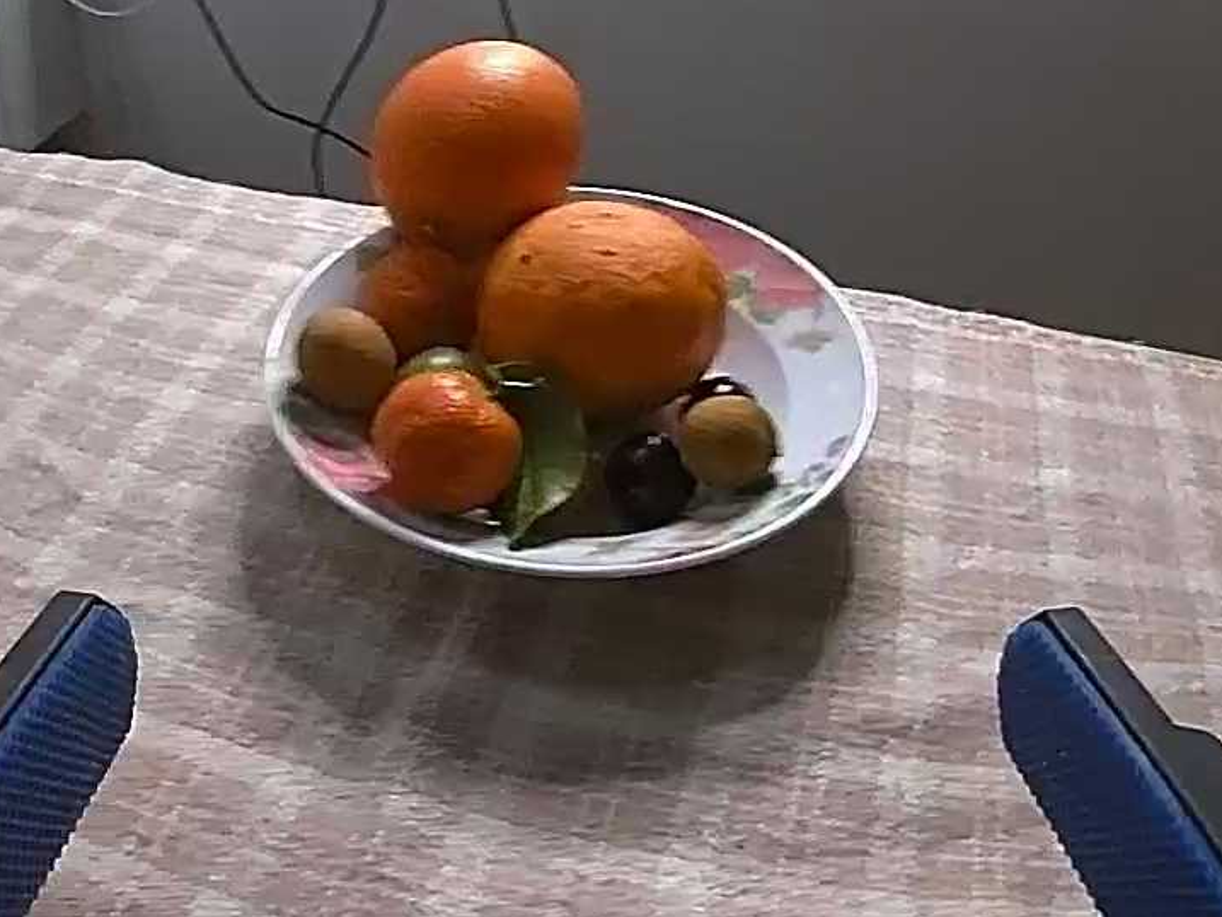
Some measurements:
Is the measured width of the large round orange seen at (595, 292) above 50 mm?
yes

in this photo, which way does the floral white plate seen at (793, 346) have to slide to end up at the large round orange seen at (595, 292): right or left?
left

